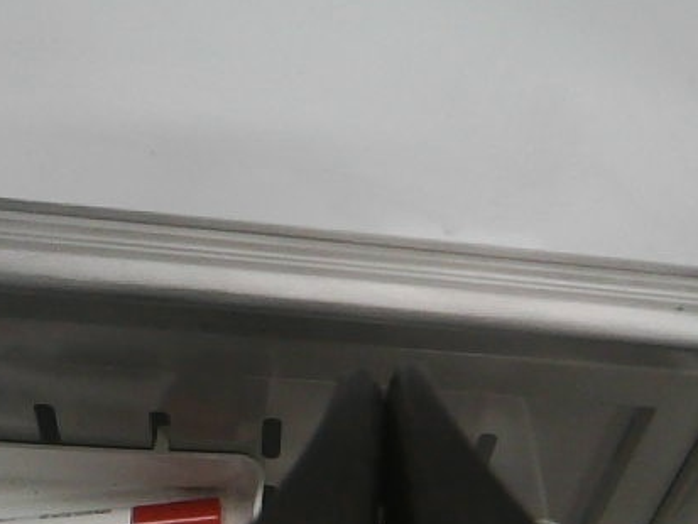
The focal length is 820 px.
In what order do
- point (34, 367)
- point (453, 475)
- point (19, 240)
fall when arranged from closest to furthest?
point (453, 475) < point (19, 240) < point (34, 367)

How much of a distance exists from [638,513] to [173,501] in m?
0.172

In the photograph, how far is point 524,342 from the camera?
7.94 inches

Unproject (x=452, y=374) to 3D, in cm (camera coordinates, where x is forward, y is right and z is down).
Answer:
(26.1, 3.2, 3.5)

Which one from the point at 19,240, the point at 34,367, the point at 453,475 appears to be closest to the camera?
the point at 453,475

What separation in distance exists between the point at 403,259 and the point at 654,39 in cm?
8.3

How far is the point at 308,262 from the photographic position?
0.632ft

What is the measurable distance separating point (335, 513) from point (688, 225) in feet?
0.491

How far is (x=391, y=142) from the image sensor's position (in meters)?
0.196

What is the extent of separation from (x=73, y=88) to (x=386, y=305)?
8.8cm

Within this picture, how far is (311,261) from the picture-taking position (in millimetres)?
193

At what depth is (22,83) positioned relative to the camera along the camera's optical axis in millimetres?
193

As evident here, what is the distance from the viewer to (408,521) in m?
0.083

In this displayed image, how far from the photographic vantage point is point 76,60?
7.63 inches

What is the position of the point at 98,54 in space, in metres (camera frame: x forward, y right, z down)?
(0.194, -0.058, -0.048)

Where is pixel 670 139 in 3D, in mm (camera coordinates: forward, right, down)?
(199, 79, -30)

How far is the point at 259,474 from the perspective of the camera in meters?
0.315

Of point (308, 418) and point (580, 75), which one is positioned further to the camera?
point (308, 418)

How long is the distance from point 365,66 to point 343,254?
4.5cm

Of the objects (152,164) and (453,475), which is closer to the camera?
(453,475)

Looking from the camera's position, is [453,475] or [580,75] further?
[580,75]

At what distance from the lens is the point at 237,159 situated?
19.5cm

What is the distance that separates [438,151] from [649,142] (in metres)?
0.053
